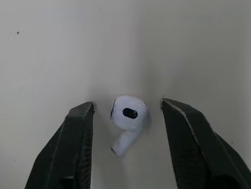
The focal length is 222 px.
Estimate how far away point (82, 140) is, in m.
0.071
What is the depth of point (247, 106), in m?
0.099
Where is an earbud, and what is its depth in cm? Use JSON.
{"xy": [126, 118], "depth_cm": 10.0}
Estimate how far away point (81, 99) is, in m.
0.102
